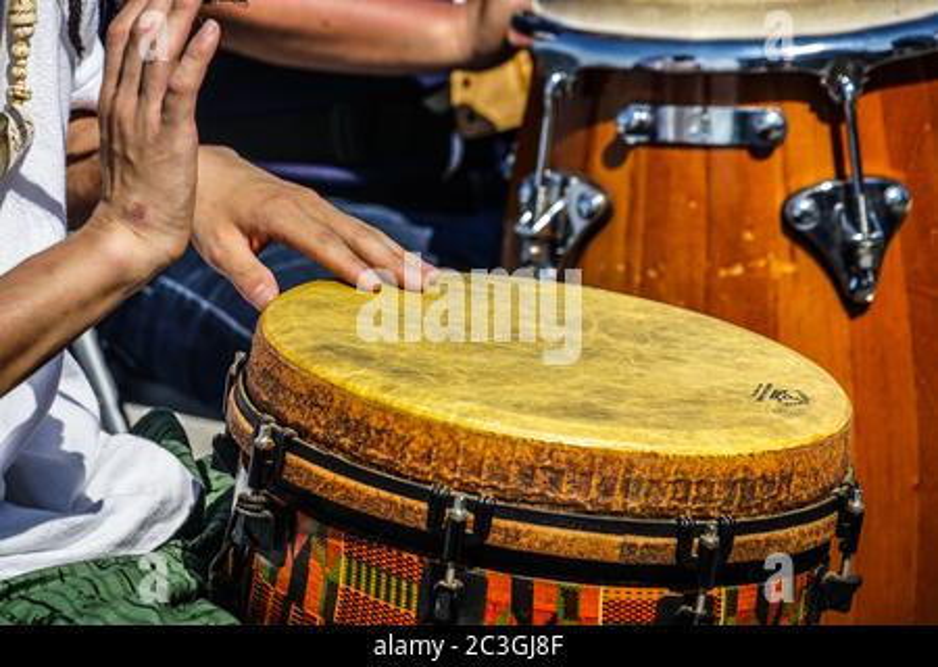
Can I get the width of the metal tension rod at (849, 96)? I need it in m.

0.007

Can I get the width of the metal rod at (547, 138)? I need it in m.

0.009

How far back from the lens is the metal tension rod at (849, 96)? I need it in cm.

172.3

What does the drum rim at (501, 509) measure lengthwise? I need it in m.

0.323

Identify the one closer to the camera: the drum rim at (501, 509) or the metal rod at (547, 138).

drum rim

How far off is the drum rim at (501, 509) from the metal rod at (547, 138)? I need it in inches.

22.2

